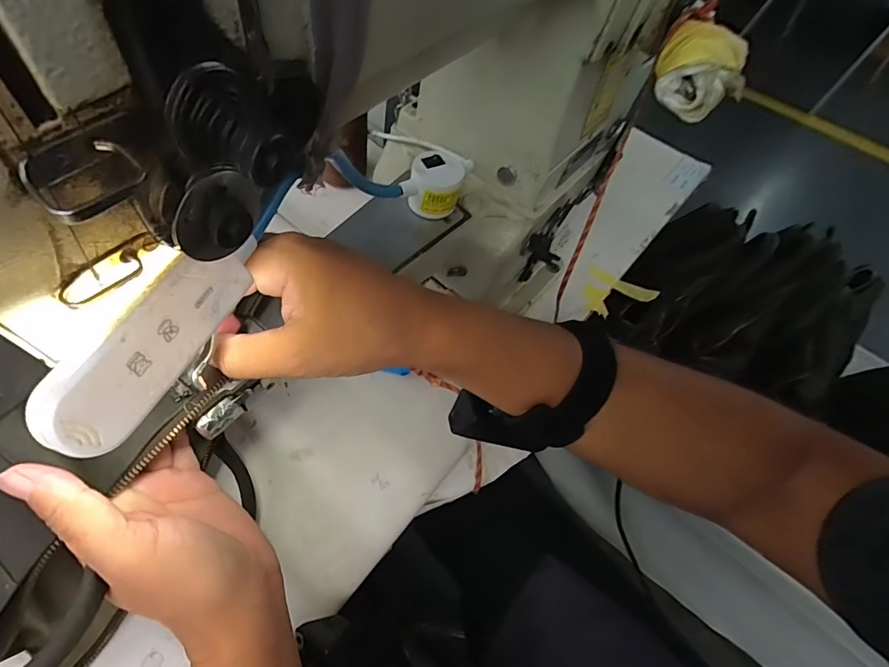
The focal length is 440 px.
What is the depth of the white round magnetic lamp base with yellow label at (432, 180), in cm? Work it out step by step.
Endpoints: (450, 151), (417, 216)
Physical span ≈ 5.1 cm
Apparent span = √((450 - 417)² + (216 - 151)²) = 73 px
Depth = focal length × physical span / apparent span = 440 × 5.1 / 73 = 30.7 cm
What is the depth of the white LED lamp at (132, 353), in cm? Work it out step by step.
Endpoints: (253, 239), (46, 448)
Physical span ≈ 8.9 cm
Apparent span = √((253 - 46)² + (448 - 239)²) = 294 px
Depth = focal length × physical span / apparent span = 440 × 8.9 / 294 = 13.3 cm
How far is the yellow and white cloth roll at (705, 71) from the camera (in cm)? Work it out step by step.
Endpoints: (695, 19), (695, 123)
Physical span ≈ 5.3 cm
Apparent span = 123 - 19 = 104 px
Depth = focal length × physical span / apparent span = 440 × 5.3 / 104 = 22.4 cm
